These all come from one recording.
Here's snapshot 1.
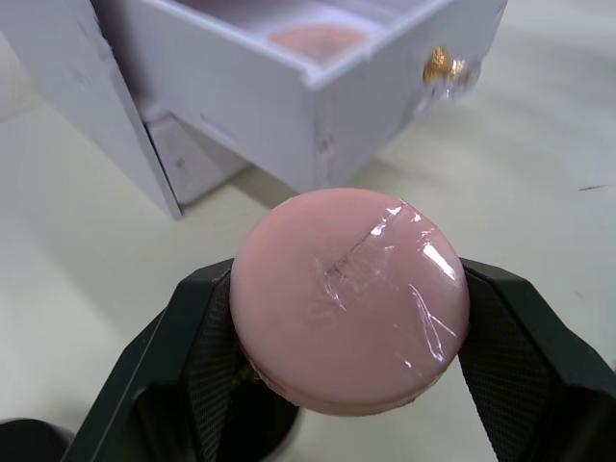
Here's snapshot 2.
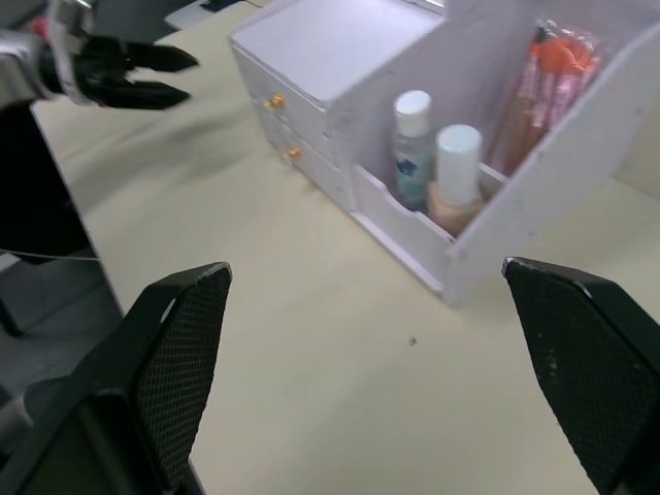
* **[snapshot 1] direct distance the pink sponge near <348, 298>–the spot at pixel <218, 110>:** 9.3 cm
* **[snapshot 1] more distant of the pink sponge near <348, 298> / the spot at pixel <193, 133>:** the spot at pixel <193, 133>
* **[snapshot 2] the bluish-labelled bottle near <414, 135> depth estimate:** 26.4 cm
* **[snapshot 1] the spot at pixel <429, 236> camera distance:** 9.2 cm
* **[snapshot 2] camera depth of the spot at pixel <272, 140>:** 41.7 cm
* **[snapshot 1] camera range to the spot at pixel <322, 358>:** 7.7 cm
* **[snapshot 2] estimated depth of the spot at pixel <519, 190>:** 23.9 cm
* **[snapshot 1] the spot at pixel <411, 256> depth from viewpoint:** 8.8 cm
